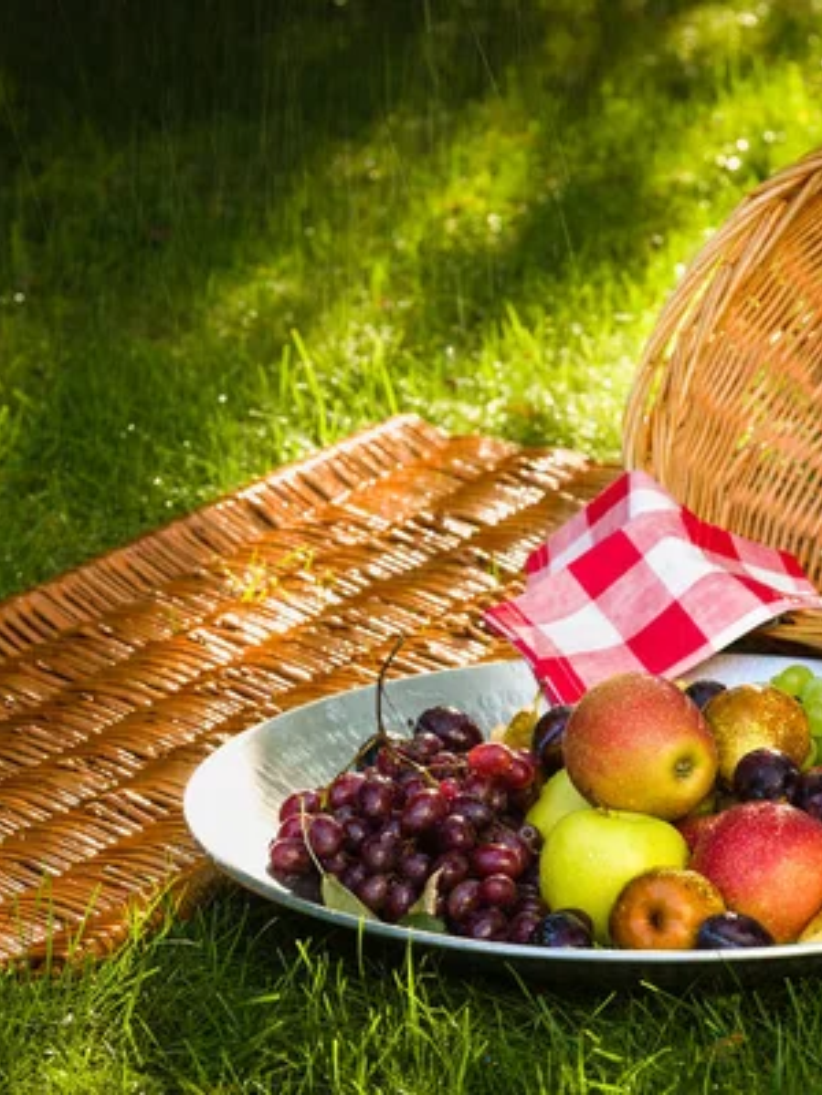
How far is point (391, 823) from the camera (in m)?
1.967
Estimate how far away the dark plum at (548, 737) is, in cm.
213.8
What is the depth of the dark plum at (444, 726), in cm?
218.4
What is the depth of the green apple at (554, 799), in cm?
204.9
